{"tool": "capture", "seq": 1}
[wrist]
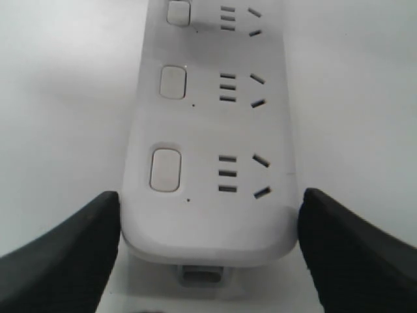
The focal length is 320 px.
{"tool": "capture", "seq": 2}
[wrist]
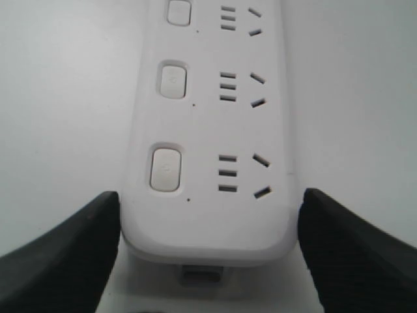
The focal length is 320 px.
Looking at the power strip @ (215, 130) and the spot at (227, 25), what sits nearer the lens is the power strip @ (215, 130).
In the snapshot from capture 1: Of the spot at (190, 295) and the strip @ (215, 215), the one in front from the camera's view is the strip @ (215, 215).
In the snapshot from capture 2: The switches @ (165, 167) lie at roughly 11.7 cm from the camera.
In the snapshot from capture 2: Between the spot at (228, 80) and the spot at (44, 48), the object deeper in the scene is the spot at (44, 48).
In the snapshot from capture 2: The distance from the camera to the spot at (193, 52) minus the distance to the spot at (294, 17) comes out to -7.8 cm.
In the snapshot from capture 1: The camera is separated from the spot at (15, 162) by 14.9 cm.
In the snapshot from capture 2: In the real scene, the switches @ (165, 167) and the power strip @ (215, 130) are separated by 2.5 cm, point to point.
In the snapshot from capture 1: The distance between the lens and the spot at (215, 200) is 11.3 cm.
